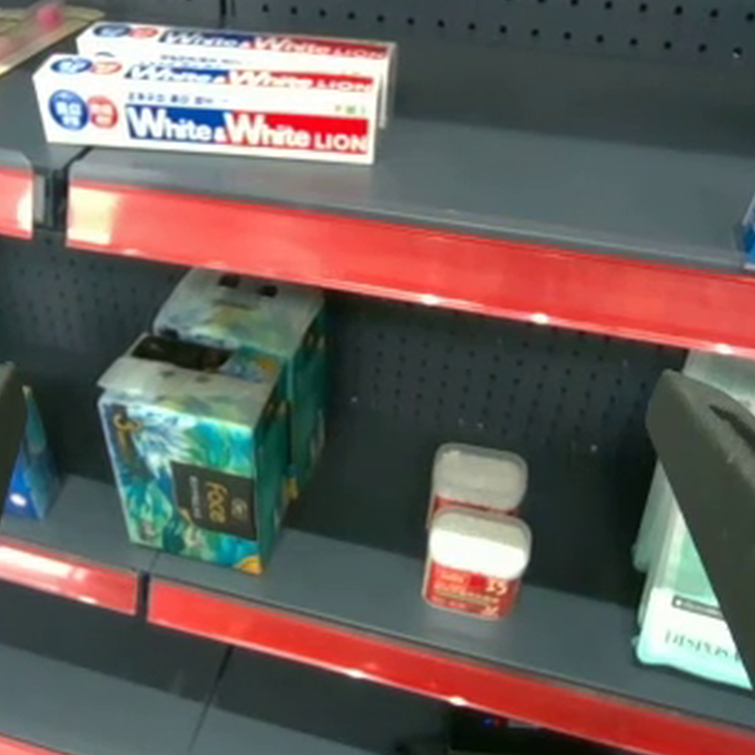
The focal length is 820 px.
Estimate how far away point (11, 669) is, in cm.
100.9
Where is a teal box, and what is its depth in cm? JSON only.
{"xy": [190, 402], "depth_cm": 62.7}
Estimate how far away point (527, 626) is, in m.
0.704
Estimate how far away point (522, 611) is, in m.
0.715
